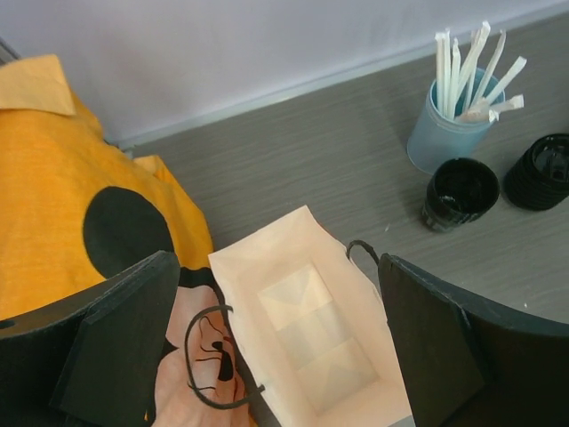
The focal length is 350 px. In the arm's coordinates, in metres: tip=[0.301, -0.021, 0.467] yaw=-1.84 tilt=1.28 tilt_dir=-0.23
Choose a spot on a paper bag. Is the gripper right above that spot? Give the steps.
Paper bag: at (307, 315)
Where the gripper would land: (317, 333)
Offset right in the image ≈ -0.015 m
Offset up in the image ≈ 0.029 m
Image right, in the arm's axes = (cos(yaw), sin(yaw)) = (cos(-1.84), sin(-1.84)) = (-0.266, -0.964)
Image up, in the arm's axes = (-sin(yaw), cos(yaw)) = (0.964, -0.266)
Move = offset right * image right + offset up * image up = -0.015 * (-0.266, -0.964) + 0.029 * (0.964, -0.266) = (0.032, 0.007) m
Target = tip + move = (0.301, -0.021) + (0.032, 0.007) = (0.333, -0.014) m
Distance to move = sqrt(0.032^2 + 0.007^2) = 0.033 m
Lined up (within 0.02 m)? 0.033 >= 0.02, so no
